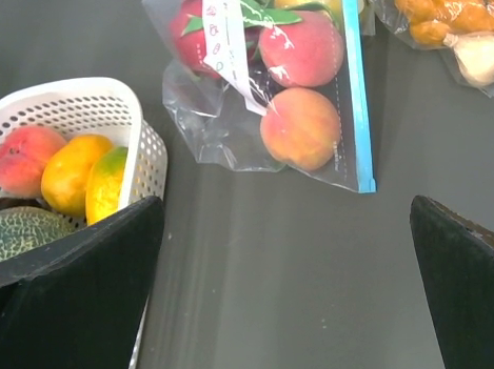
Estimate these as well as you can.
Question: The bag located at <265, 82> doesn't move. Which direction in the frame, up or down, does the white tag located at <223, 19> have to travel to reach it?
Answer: down

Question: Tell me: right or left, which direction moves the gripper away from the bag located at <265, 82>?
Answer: right

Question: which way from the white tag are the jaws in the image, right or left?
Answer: right

